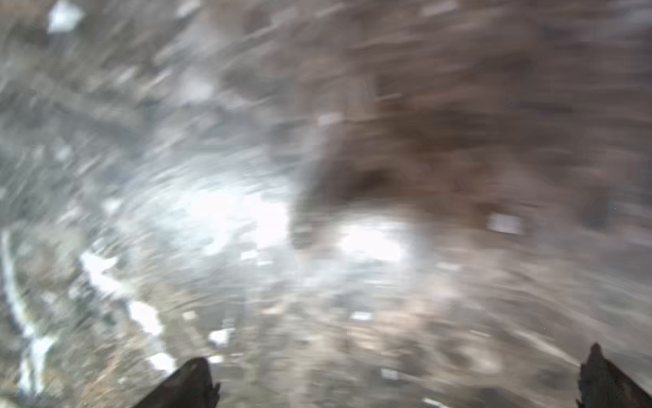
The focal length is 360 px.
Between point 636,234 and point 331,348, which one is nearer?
point 636,234

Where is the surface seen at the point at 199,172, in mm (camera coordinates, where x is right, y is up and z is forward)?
(-40, 11, 130)

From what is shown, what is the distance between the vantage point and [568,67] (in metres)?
0.093

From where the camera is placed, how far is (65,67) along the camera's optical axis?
0.415 feet

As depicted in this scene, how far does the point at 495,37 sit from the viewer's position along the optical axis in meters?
0.094

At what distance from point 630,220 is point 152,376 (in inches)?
7.40

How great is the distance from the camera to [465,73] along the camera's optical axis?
0.328 ft

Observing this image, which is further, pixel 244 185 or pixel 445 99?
pixel 244 185

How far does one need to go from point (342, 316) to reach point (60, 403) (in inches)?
5.07

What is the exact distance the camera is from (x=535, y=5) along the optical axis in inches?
3.50

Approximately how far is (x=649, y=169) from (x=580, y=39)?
4.5cm

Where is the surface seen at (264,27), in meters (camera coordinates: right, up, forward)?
(-0.017, 0.049, 0.108)

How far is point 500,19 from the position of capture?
92 millimetres

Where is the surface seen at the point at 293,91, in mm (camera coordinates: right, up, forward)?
(-9, 32, 113)

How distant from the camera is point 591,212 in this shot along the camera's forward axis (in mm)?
107

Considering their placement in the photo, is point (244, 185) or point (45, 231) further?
point (45, 231)

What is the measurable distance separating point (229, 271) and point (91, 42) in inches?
3.16

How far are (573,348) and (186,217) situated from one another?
0.482 ft

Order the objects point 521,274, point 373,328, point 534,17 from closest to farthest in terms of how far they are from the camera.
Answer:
point 534,17, point 521,274, point 373,328

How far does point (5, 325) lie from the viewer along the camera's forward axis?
6.80 inches

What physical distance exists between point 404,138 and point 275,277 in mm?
67

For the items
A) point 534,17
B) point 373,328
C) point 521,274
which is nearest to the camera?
point 534,17

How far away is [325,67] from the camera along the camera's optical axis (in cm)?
10.9
